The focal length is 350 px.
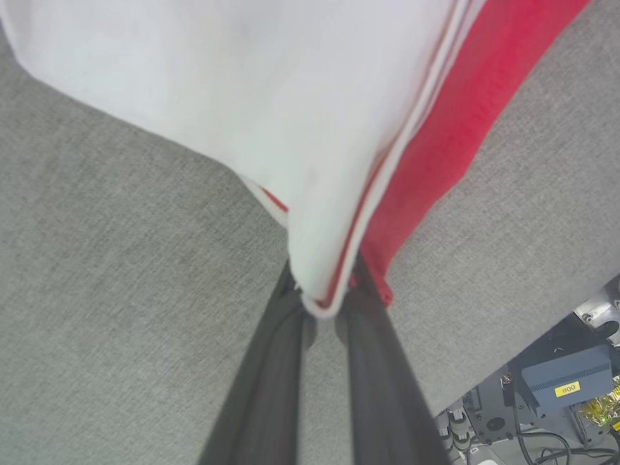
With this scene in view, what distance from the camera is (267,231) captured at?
0.14 m

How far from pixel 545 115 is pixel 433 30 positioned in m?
0.06

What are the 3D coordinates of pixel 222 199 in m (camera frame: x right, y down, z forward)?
(-0.032, -0.012, 0.131)

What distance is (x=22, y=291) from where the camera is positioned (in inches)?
5.95

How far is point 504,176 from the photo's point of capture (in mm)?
127

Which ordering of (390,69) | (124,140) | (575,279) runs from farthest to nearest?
1. (575,279)
2. (124,140)
3. (390,69)

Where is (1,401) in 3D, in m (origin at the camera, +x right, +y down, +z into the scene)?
(-0.151, 0.083, 0.178)

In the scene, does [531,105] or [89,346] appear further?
[89,346]

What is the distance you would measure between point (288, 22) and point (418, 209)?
8.0cm

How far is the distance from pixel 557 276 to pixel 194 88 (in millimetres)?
169

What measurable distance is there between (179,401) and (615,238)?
0.21m

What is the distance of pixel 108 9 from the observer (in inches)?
4.30

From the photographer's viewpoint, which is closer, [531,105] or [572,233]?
[531,105]

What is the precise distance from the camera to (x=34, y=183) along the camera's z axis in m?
0.13

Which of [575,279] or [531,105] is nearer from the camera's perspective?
[531,105]

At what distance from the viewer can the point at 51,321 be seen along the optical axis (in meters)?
0.16

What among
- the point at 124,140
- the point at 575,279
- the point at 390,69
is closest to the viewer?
the point at 390,69

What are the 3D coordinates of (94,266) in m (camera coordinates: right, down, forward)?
(-0.085, 0.013, 0.144)

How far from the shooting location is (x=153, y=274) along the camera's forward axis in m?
0.14

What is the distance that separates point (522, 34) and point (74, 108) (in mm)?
154

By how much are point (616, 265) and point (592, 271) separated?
12 mm

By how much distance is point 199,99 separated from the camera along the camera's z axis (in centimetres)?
11.8

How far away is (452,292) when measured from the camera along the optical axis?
0.491ft
